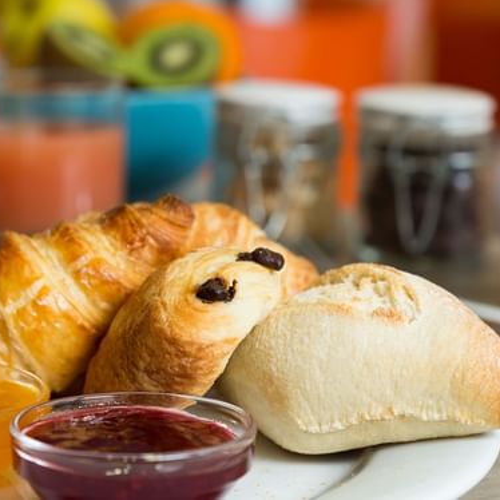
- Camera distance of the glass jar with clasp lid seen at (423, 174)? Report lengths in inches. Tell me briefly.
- Roughly 32.4 in.
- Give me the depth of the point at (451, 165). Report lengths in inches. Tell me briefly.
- It's about 32.3 in away.
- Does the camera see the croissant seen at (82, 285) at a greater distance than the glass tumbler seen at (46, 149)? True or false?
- False
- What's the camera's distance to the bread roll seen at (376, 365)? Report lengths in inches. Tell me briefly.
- 22.7 in or so.
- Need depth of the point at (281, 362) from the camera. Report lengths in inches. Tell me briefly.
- 23.0 in from the camera.
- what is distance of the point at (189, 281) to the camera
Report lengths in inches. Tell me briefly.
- 23.2 in or so.
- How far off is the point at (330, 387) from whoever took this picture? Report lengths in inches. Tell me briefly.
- 22.8 in, roughly.
